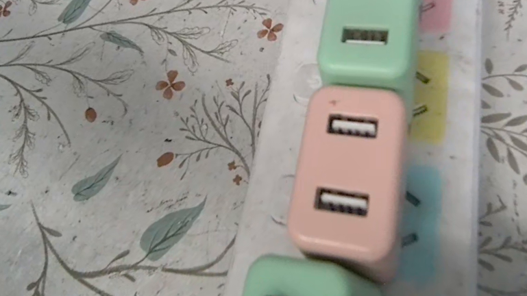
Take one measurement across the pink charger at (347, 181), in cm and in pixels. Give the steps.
Actual span: about 2.6 cm
Opposite edges: (295, 175), (402, 188)
Apparent span = sqrt((402 - 295)^2 + (188 - 175)^2) = 108 px
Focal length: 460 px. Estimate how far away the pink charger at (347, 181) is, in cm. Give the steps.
Depth = focal length * actual span / apparent span = 460 * 2.6 / 108 = 11.1 cm
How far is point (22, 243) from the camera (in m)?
0.205
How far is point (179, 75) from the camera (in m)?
0.228
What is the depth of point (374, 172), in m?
0.109
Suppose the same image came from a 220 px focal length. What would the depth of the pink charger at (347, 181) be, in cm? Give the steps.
Depth = focal length * actual span / apparent span = 220 * 2.6 / 108 = 5.3 cm
